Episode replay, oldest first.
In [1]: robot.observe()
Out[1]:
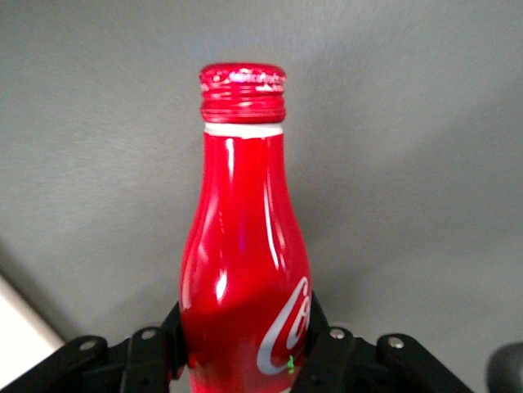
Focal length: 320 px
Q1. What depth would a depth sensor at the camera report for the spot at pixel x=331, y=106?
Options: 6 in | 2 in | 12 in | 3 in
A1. 6 in

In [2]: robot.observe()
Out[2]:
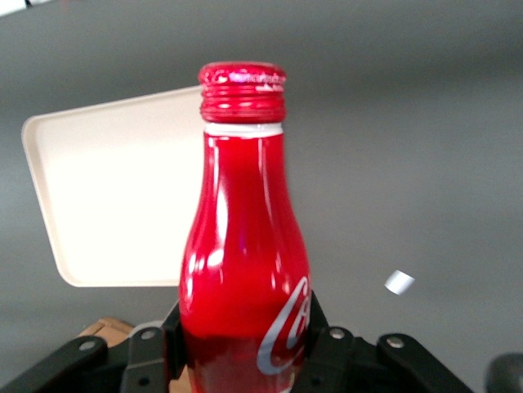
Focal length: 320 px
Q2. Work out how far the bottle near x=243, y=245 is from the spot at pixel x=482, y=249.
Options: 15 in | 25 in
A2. 15 in

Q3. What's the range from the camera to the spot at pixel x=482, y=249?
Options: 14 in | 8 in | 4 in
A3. 14 in

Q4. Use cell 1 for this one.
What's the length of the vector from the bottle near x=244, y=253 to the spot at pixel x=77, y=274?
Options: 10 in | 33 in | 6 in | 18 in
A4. 6 in

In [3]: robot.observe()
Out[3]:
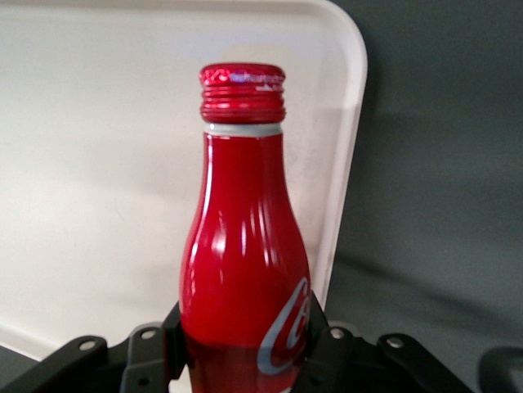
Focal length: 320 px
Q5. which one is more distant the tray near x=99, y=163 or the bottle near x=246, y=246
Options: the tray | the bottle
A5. the tray

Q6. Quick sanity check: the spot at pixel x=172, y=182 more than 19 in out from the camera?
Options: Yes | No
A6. No

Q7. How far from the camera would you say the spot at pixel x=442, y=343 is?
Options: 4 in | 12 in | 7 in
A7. 7 in

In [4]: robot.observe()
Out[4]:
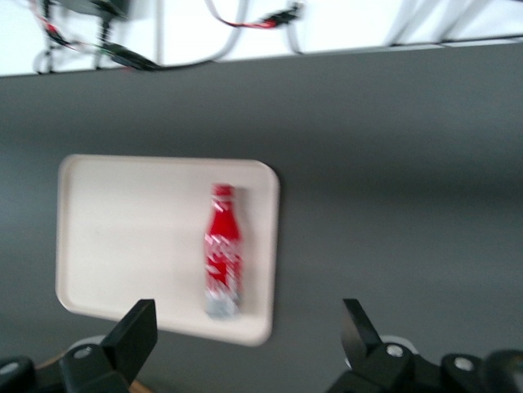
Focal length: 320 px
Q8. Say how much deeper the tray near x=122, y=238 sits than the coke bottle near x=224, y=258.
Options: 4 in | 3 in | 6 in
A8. 3 in

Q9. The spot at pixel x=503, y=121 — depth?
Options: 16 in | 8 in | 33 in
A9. 16 in

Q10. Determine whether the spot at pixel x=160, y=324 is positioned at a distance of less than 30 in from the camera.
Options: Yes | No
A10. Yes

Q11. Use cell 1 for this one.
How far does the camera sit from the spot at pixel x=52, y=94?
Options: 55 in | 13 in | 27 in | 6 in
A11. 6 in

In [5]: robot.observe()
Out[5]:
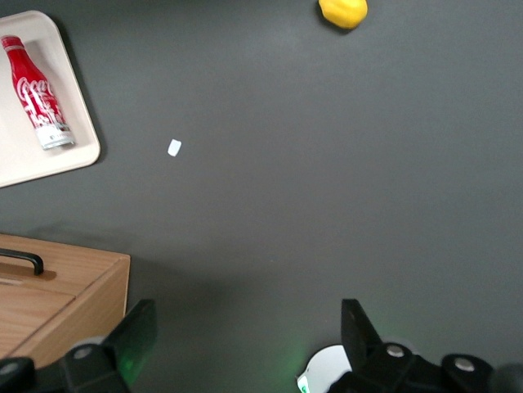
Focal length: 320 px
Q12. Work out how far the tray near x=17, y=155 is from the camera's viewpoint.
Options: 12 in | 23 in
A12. 23 in

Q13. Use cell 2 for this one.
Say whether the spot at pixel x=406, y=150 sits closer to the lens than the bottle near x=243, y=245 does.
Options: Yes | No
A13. No

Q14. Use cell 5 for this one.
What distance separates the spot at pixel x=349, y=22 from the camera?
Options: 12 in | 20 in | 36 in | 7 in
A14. 20 in

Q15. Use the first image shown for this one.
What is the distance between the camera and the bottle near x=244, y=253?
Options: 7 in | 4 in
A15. 4 in

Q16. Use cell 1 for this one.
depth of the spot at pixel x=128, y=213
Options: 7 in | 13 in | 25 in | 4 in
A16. 7 in

